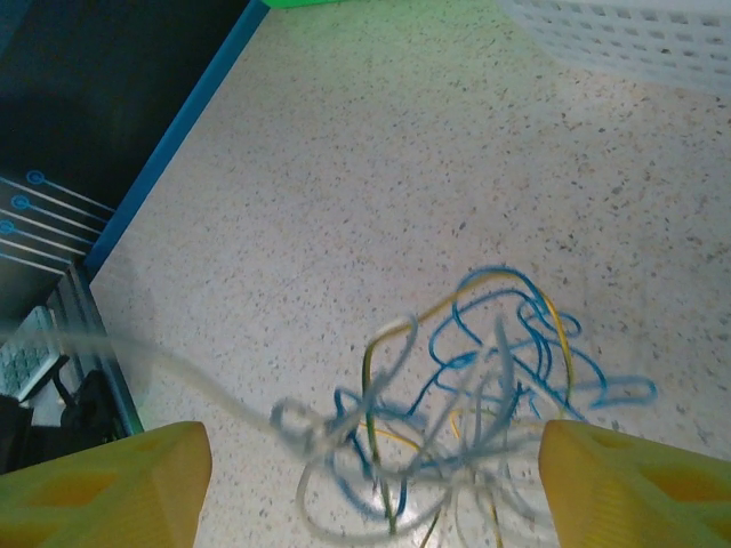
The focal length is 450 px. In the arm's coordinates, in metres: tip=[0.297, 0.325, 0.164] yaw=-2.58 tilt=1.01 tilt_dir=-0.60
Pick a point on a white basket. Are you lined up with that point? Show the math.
White basket: pixel (674, 42)
Where the gripper would land if it went straight down: (547, 464)
Gap right in the image ≈ 0.091 m
Gap up in the image ≈ 0.156 m
Image right, in the arm's axes = (cos(yaw), sin(yaw)) = (cos(-2.58), sin(-2.58)) = (-0.846, -0.533)
Image up, in the arm's axes = (-sin(yaw), cos(yaw)) = (0.533, -0.846)
Move = gap right · image right + gap up · image up = 0.091 · (-0.846, -0.533) + 0.156 · (0.533, -0.846) = (0.006, -0.180) m
Target = tip + move = (0.297, 0.325) + (0.006, -0.180) = (0.303, 0.145) m
Distance to move = √(0.006² + (-0.180)²) = 0.180 m
Lined up (within 0.02 m)? 0.180 ≥ 0.02, so no
